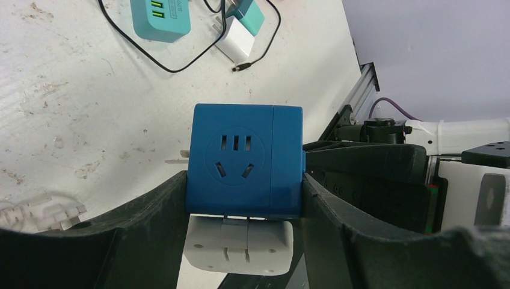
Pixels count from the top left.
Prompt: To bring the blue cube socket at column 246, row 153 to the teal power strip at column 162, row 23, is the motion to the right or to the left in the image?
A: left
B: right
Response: A

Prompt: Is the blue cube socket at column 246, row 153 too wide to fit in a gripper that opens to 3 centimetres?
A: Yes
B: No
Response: A

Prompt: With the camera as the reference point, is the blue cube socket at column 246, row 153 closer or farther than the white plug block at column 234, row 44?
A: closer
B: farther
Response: A

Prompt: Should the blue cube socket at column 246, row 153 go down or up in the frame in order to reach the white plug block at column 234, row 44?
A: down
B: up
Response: B

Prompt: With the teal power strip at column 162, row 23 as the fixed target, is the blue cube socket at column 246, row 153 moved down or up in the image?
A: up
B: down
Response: A

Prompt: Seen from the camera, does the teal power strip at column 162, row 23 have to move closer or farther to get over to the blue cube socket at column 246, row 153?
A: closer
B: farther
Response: A

